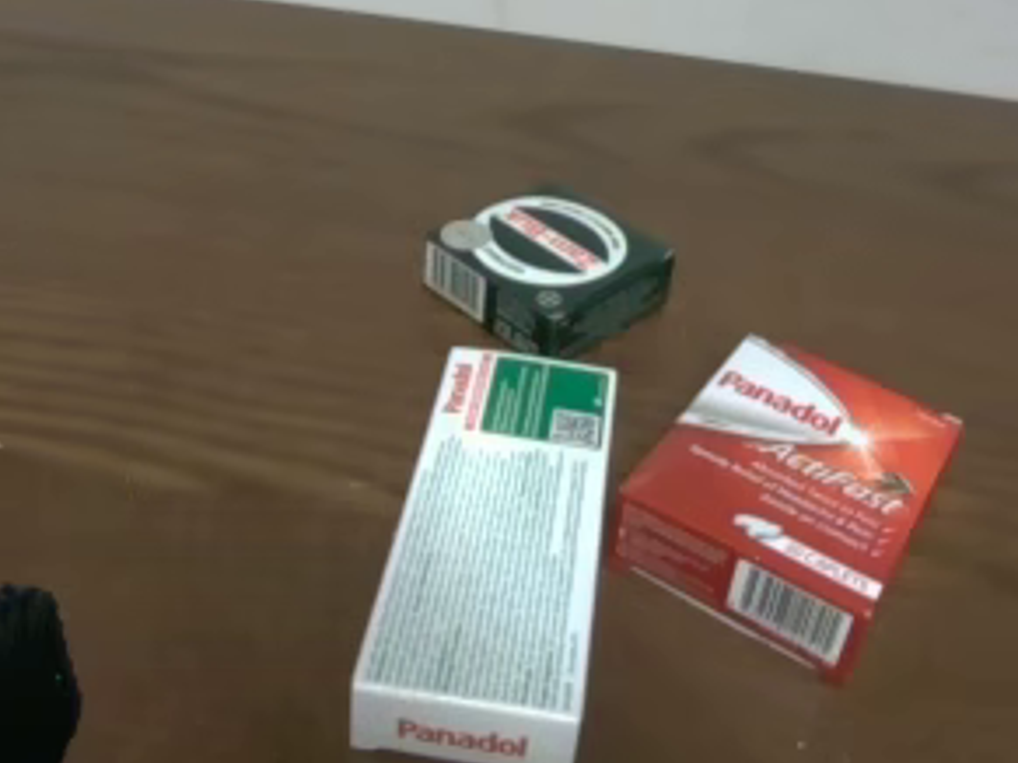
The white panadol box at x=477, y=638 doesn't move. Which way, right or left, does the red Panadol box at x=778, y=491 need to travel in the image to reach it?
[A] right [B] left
B
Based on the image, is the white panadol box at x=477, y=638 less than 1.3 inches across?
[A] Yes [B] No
B
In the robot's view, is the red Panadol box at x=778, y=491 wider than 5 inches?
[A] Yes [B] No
B
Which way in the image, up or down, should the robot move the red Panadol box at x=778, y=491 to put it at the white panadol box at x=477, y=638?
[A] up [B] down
B
